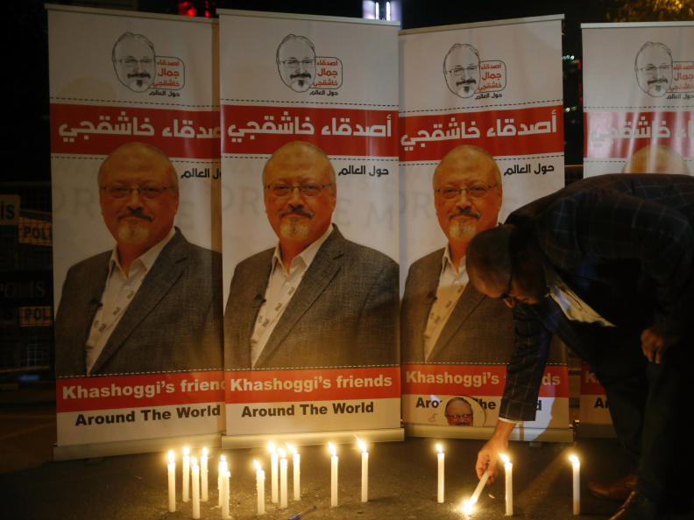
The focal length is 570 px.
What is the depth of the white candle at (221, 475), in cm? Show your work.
Endpoints: (222, 454), (222, 507)
Physical span ≈ 26.0 cm
Apparent span = 507 − 454 = 53 px
Depth = focal length × physical span ÷ apparent span = 570 × 26.0 ÷ 53 = 279.6 cm
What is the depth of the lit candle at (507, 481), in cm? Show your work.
Endpoints: (506, 454), (510, 516)
Physical span ≈ 31.5 cm
Apparent span = √((510 − 506)² + (516 − 454)²) = 62 px
Depth = focal length × physical span ÷ apparent span = 570 × 31.5 ÷ 62 = 289.6 cm
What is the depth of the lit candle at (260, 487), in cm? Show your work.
Endpoints: (258, 460), (262, 514)
Physical span ≈ 27.4 cm
Apparent span = √((262 − 258)² + (514 − 460)²) = 54 px
Depth = focal length × physical span ÷ apparent span = 570 × 27.4 ÷ 54 = 289.2 cm
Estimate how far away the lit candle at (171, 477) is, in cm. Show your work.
Endpoints: (171, 450), (172, 512)
Physical span ≈ 32.9 cm
Apparent span = √((172 − 171)² + (512 − 450)²) = 62 px
Depth = focal length × physical span ÷ apparent span = 570 × 32.9 ÷ 62 = 302.5 cm
